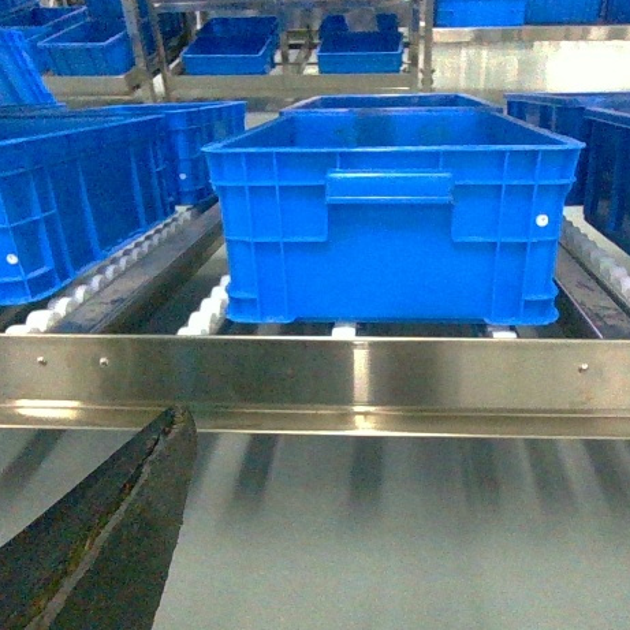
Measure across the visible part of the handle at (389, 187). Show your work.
Actual size ≈ 10.3 cm
Endpoints: (327, 187), (453, 187)
Apparent size = 453 − 327 = 126 px
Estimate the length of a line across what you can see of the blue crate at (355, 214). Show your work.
Actual size ≈ 29.4 cm
Endpoints: (222, 213), (560, 217)
Apparent size = √((560 − 222)² + (217 − 213)²) = 338 px
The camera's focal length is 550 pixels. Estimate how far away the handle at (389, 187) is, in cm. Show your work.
Distance from the camera = focal length × actual size ÷ apparent size = 550 × 10.3 ÷ 126 = 45.0 cm
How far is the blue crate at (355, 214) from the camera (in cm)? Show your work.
Distance from the camera = focal length × actual size ÷ apparent size = 550 × 29.4 ÷ 338 = 47.8 cm
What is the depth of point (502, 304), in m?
0.509
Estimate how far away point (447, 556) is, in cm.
68.8
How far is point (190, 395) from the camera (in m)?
0.485
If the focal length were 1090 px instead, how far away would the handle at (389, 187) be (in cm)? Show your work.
Distance from the camera = focal length × actual size ÷ apparent size = 1090 × 10.3 ÷ 126 = 89.1 cm
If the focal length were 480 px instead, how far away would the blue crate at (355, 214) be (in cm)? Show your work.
Distance from the camera = focal length × actual size ÷ apparent size = 480 × 29.4 ÷ 338 = 41.8 cm
